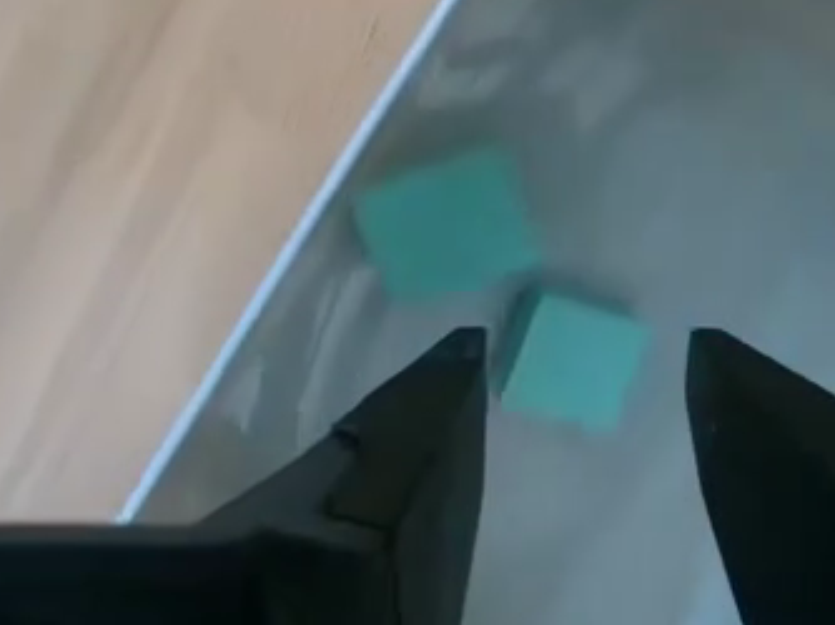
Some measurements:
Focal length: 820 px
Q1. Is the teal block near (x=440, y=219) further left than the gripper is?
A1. Yes

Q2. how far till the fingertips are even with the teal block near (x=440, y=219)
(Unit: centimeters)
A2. 7.7 centimeters

